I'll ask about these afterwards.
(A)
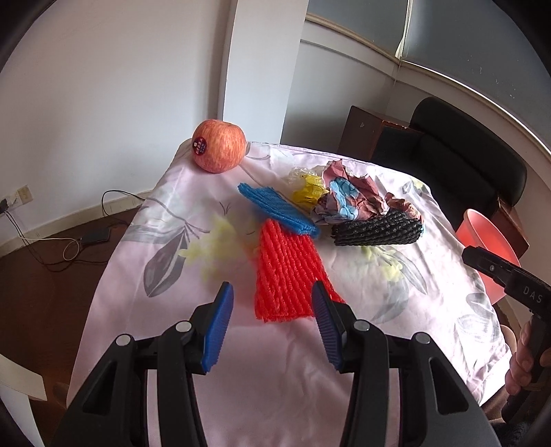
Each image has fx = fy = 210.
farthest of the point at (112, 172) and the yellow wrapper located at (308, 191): point at (112, 172)
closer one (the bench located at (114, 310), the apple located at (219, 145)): bench
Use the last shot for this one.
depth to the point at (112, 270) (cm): 14.9
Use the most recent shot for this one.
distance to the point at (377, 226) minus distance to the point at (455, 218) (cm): -42.0
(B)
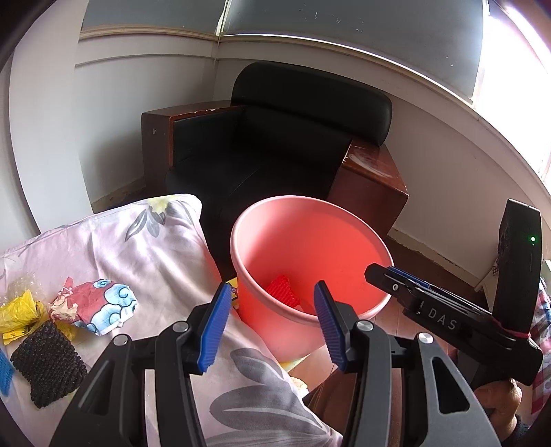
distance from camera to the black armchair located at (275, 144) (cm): 90.6
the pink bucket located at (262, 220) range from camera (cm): 32.1
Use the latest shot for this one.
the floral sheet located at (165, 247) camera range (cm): 25.2
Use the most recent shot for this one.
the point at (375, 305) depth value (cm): 22.4
